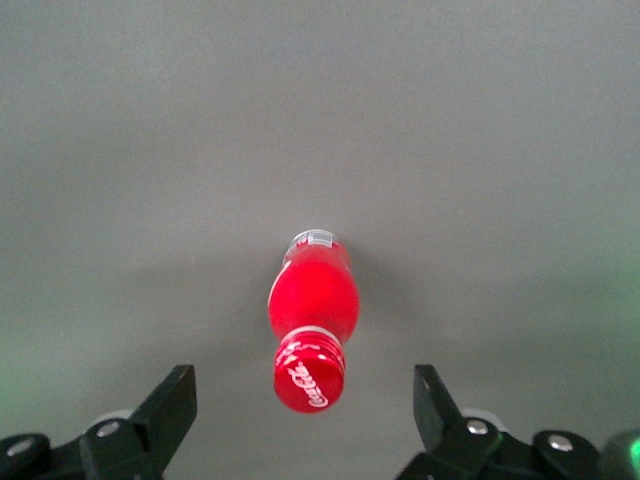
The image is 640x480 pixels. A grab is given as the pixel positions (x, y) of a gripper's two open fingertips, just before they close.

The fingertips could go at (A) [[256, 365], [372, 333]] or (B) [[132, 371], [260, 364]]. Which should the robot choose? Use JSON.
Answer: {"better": "A", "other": "misses"}

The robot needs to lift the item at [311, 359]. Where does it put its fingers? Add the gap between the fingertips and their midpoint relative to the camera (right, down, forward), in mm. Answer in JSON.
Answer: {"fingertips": [[255, 338], [367, 346]], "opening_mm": 49, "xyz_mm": [-6, 45, 170]}

